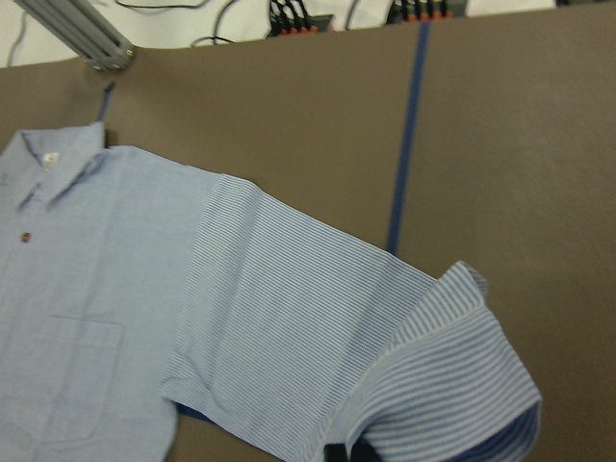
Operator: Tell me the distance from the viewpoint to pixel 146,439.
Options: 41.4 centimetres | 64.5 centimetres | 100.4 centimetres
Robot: 41.4 centimetres
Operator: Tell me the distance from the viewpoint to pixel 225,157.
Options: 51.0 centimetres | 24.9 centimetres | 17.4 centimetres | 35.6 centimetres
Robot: 51.0 centimetres
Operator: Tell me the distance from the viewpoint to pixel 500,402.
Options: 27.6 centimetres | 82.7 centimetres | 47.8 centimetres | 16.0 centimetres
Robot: 16.0 centimetres
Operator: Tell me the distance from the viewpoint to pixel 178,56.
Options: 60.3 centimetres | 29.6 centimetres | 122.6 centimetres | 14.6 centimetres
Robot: 60.3 centimetres
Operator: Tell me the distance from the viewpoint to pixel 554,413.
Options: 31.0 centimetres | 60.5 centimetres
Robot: 31.0 centimetres
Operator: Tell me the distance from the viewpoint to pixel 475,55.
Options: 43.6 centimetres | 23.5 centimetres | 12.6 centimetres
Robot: 43.6 centimetres
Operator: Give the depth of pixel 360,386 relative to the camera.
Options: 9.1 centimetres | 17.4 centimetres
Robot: 17.4 centimetres
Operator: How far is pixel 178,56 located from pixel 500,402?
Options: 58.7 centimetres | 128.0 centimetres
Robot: 58.7 centimetres
